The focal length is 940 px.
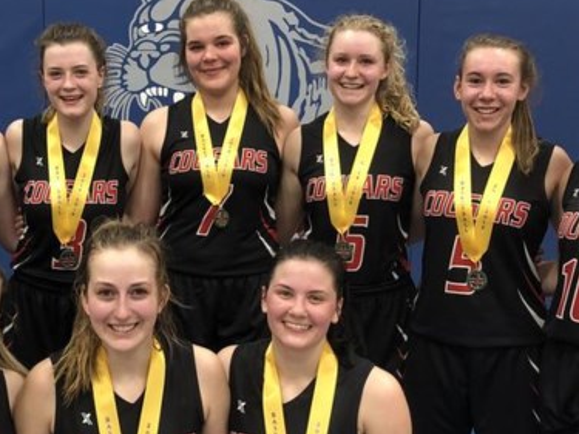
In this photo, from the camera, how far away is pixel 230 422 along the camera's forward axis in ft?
8.32

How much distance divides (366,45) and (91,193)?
1.04 metres

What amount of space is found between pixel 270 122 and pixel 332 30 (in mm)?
373

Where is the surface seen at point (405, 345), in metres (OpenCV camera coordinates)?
(0.39, 0.44, 3.26)

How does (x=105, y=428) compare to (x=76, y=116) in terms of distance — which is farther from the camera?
(x=76, y=116)

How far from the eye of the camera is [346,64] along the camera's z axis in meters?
3.19

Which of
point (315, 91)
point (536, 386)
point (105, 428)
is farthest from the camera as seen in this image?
point (315, 91)

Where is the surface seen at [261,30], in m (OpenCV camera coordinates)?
(-0.24, -1.49, 7.64)

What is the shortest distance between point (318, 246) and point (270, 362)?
342 mm

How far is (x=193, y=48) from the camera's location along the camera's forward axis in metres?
3.24

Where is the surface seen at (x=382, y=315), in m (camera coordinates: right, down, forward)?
(0.31, 0.34, 3.25)

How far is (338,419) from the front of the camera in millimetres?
2492

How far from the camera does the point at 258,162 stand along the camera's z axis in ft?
10.7

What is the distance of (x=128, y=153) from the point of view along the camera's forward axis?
3.32 m

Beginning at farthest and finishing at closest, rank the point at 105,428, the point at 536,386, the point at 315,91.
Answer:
the point at 315,91 → the point at 536,386 → the point at 105,428

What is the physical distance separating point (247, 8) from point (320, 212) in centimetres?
468

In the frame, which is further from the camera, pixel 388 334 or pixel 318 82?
pixel 318 82

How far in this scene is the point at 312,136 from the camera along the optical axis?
3315 millimetres

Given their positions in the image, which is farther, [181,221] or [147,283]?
[181,221]

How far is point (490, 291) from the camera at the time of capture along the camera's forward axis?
3.04 metres

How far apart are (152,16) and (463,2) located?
2495mm

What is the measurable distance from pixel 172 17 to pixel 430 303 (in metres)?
4.97

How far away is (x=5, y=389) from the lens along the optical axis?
242 centimetres
